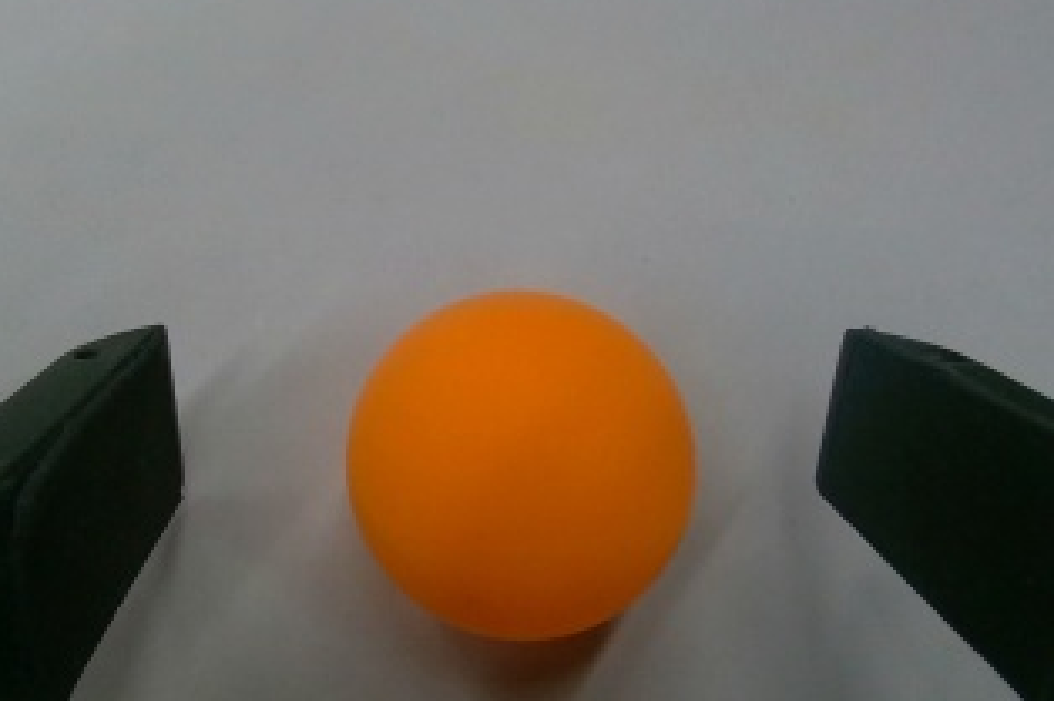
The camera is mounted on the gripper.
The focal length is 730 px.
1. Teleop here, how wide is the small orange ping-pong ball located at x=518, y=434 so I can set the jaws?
Approx. 3.7 cm.
